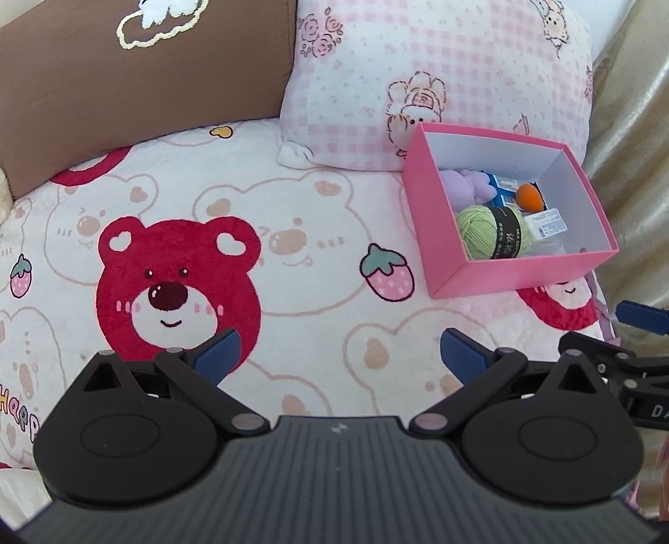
Camera-to-spot at pixel (590, 154) range? In inches, please. Reply in plain English.
By my estimate, the spot at pixel (590, 154) is 23.7 in from the camera.
Camera-to-spot at pixel (144, 399) range? In inches, please. Reply in plain English.
By my estimate, the spot at pixel (144, 399) is 2.4 in from the camera.
Camera-to-spot at pixel (468, 269) range? In inches, please. Reply in plain English.
By my estimate, the spot at pixel (468, 269) is 11.6 in from the camera.
Camera-to-spot at pixel (265, 283) range? In inches, please. Reply in plain English.
By my estimate, the spot at pixel (265, 283) is 14.4 in from the camera.
